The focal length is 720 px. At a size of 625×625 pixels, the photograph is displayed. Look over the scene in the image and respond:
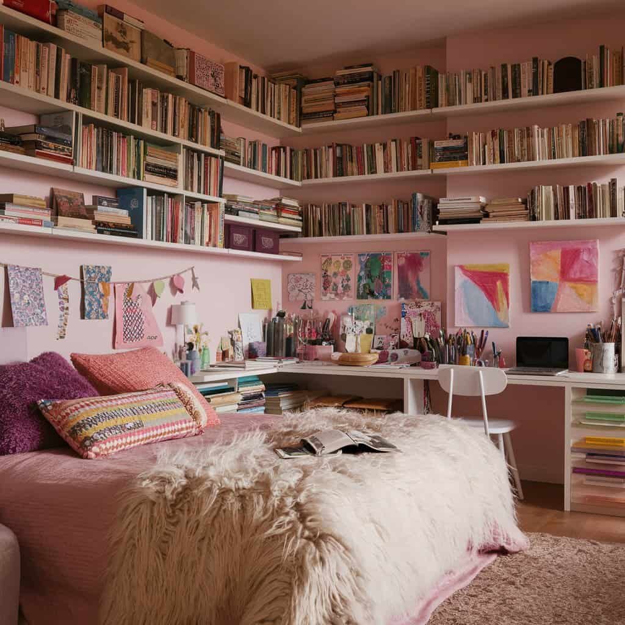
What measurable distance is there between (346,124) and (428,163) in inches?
24.8

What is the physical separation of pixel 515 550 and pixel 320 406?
1.82 meters

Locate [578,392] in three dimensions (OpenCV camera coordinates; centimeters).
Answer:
(141, 42, 379)

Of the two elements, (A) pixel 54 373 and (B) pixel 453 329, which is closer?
(A) pixel 54 373

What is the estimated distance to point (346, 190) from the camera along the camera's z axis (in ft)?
16.6

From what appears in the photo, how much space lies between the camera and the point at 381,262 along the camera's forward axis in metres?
4.90

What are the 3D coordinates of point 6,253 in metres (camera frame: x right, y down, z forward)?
(-1.38, -0.26, 3.22)

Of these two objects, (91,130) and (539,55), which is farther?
(539,55)

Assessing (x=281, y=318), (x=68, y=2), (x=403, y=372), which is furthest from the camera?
(x=281, y=318)

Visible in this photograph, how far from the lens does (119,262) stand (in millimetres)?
3826

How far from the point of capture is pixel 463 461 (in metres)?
2.72

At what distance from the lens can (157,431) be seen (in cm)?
274

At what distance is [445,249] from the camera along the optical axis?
4.71 metres

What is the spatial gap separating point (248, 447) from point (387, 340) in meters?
2.54

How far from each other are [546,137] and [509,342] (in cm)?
124

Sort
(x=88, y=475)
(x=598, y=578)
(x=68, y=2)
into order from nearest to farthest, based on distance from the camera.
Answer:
(x=88, y=475), (x=598, y=578), (x=68, y=2)

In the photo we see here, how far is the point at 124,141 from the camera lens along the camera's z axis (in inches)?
143

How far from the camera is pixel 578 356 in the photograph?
4105 millimetres

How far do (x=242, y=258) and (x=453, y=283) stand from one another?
1.40 meters

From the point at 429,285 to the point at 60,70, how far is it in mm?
2605

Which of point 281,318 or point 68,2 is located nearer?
point 68,2

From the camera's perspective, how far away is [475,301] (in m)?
4.51

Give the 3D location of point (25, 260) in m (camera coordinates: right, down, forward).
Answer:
(-1.33, -0.24, 3.31)
